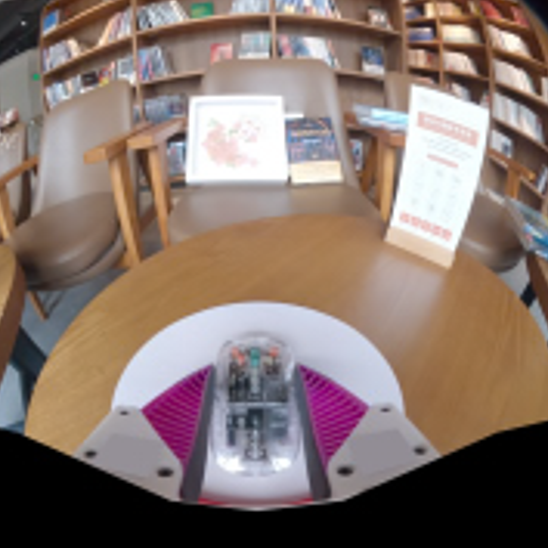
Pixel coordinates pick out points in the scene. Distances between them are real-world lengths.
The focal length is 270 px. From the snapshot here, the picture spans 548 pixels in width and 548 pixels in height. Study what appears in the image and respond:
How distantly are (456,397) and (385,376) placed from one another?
8.0 centimetres

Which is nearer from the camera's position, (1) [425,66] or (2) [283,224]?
(2) [283,224]

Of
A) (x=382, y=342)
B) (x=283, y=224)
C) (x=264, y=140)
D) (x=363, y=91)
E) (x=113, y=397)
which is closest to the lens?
(x=113, y=397)

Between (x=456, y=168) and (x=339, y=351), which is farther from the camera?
(x=456, y=168)

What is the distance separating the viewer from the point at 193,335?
0.791 ft

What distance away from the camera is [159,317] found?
0.848 ft

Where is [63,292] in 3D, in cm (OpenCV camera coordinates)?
(-99.0, 9.8, 99.3)

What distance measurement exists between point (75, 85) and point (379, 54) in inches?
86.42

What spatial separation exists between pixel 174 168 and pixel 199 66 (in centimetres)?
80.9

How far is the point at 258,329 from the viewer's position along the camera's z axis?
250 millimetres

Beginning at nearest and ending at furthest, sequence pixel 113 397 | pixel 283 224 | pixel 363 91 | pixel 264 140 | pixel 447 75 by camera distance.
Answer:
pixel 113 397, pixel 283 224, pixel 264 140, pixel 363 91, pixel 447 75

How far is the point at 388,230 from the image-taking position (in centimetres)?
35.8

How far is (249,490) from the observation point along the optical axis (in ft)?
0.452

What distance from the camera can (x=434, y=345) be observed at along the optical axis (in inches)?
9.10

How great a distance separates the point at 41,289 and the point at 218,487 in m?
0.706

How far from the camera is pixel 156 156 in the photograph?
1.977 ft

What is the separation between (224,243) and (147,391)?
0.222m

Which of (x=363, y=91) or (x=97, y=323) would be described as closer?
(x=97, y=323)

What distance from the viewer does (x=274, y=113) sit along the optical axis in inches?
28.90

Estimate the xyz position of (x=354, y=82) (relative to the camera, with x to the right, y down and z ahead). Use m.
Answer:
(0.640, -1.442, 1.605)

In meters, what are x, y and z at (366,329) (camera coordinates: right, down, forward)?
(0.091, 0.054, 0.251)

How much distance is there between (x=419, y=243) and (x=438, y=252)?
31 mm

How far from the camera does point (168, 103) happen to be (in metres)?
1.426
